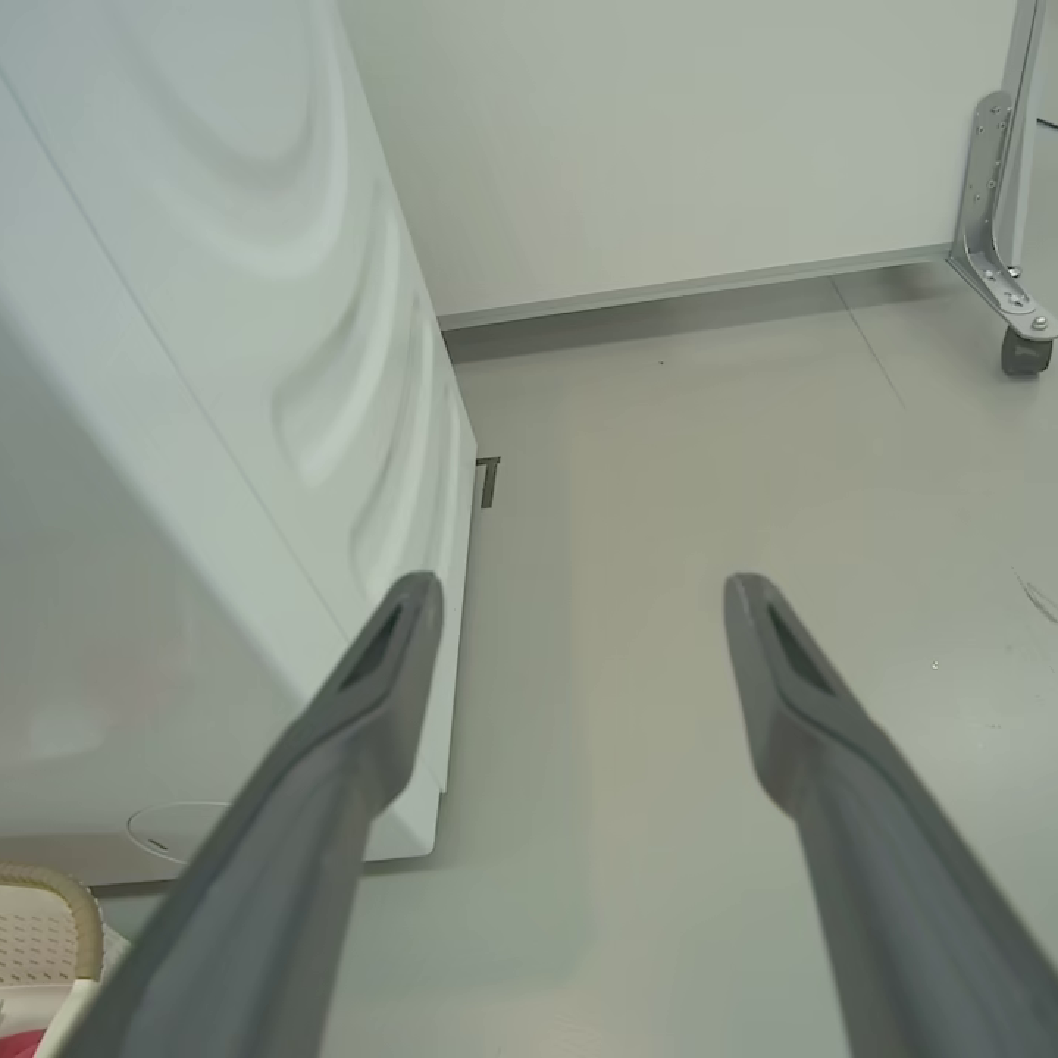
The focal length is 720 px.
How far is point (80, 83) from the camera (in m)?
0.23
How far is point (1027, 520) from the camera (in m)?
0.62
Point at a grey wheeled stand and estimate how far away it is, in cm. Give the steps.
Location: (974, 259)
Edges: (972, 138), (1022, 375)
Apparent span = sqrt((1022 - 972)**2 + (375 - 138)**2) = 242 px
Real span ~ 25.5 cm
Depth = focal length * real span / apparent span = 720 * 25.5 / 242 = 75.9 cm
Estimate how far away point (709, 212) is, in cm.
77.7
